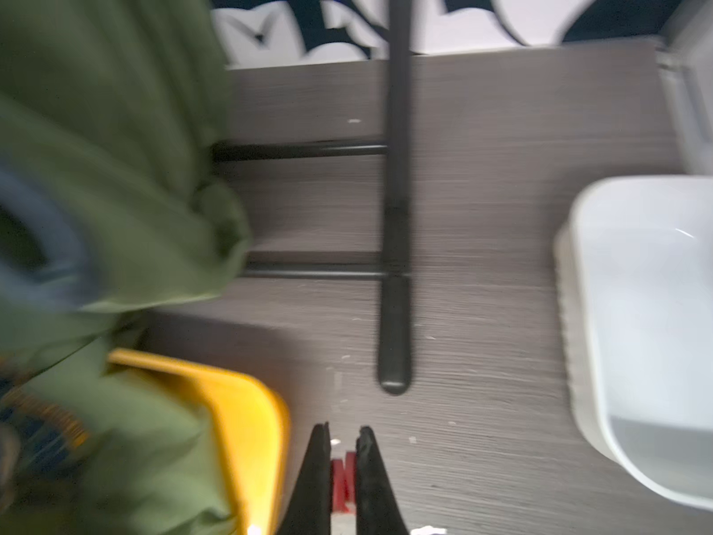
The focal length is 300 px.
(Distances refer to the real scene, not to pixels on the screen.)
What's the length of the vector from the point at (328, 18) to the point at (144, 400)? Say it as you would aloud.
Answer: fifty-one centimetres
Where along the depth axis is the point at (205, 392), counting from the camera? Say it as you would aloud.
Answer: thirty-three centimetres
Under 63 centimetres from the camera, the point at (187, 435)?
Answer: yes
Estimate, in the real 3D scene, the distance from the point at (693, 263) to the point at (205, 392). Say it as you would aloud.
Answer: fifty-two centimetres
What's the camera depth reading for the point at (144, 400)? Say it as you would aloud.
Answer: thirty centimetres
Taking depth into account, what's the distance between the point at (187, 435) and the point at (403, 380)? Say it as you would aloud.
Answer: twenty-three centimetres
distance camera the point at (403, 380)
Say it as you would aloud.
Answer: twenty-eight centimetres
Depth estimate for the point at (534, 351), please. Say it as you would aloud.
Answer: thirty-one centimetres
